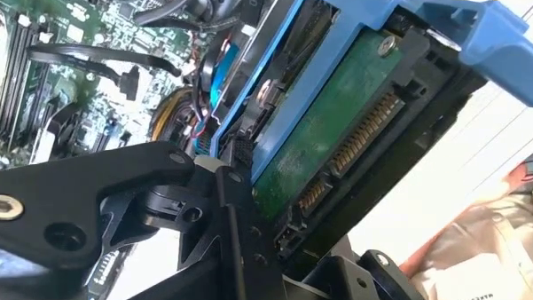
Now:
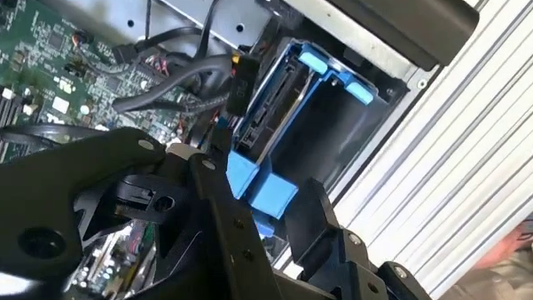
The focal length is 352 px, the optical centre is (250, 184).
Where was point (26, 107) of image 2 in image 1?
[42, 35]
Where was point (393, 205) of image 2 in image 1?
hidden
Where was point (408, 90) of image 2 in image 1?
hidden
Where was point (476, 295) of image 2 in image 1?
[476, 233]
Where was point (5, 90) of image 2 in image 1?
[21, 16]
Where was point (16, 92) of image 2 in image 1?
[31, 20]
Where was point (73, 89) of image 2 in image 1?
[86, 16]
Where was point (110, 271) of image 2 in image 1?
hidden
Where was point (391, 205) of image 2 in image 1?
hidden
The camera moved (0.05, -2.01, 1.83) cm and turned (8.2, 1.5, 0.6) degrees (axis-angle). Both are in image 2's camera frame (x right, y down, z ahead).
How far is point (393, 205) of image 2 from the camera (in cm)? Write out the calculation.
In image 1: hidden, so can't triangulate
Depth ≈ 40.1 cm
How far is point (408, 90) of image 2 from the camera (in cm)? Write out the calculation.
In image 1: hidden, so can't triangulate
Depth ≈ 18.9 cm
